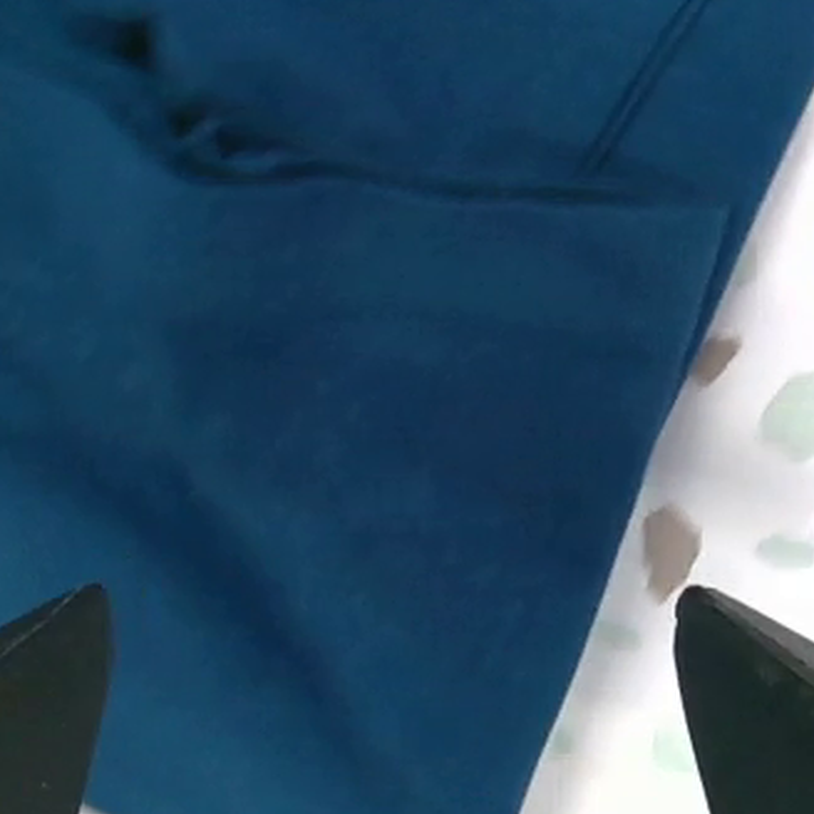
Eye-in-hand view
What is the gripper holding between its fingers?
Nothing that can be seen; the fingers are apart.
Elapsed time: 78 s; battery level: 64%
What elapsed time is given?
78 s
Is the cloth at 333,160 at a distance of less than 6 in from the tips of the gripper fingers?
Yep.
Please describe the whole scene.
A dark blue piece of fabric with folds and a seam fills most of the view. It lies on a white surface patterned with brown and pale green spots. Two dark gripper fingers show at the lower left and lower right.
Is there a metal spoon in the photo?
No, there isn't.
